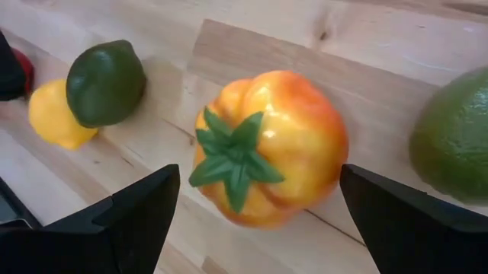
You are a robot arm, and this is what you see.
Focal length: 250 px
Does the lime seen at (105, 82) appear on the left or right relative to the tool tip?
left
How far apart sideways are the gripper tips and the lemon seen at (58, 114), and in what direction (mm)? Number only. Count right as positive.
-177
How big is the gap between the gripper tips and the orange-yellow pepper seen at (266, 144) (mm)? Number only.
16
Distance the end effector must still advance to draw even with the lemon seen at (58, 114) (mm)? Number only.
117
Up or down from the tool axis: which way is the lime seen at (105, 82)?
up
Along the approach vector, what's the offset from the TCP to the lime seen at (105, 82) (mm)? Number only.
88
